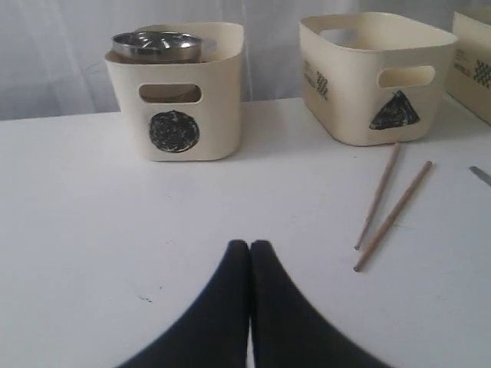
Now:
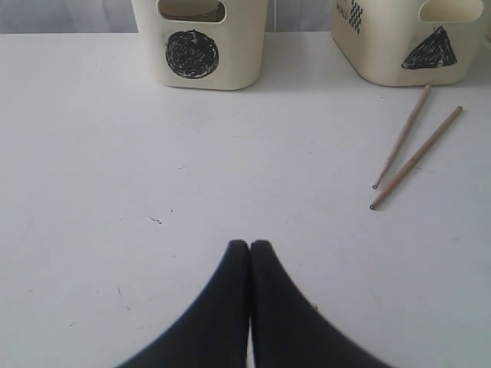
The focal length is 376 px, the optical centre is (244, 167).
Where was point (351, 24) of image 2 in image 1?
[319, 92]
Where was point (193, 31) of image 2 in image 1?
[173, 111]
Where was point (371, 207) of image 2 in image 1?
[355, 269]
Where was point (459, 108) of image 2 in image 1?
[429, 163]
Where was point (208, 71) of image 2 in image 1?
[190, 145]
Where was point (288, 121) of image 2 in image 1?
[269, 187]
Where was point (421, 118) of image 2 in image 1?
[394, 175]
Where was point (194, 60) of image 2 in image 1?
[176, 136]
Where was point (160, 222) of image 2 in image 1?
[150, 301]
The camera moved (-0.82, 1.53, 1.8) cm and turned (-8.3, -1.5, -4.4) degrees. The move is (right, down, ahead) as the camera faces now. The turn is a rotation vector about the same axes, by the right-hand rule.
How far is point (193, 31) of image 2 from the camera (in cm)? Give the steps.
Match in image 1: (173, 111)
Lens distortion: small
Without the rotation = (173, 111) rotated by (8.3, 1.5, 4.4) degrees = (188, 49)
Parallax in y = 49 - 31 = 18 px
Pixels from centre = 49 - 167 = -118 px
Depth = (focal length * move down - pixels from centre * move ahead) / parallax = (376 * 1.53 - (-118) * 1.8) / 18 = (575.28 - (-212.4)) / 18 = 787.68 / 18 = 43.8 cm
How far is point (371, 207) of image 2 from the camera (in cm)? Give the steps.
Match in image 1: (355, 269)
Lens distortion: small
Without the rotation = (355, 269) rotated by (8.3, 1.5, 4.4) degrees = (356, 221)
Parallax in x = 356 - 371 = -15 px
Pixels from centre = 356 - 244 = 112 px
Depth = (focal length * move right - pixels from centre * move ahead) / parallax = (376 * (-0.82) - 112 * 1.8) / (-15) = (-308.32 - 201.6) / (-15) = -509.92 / (-15) = 34.0 cm
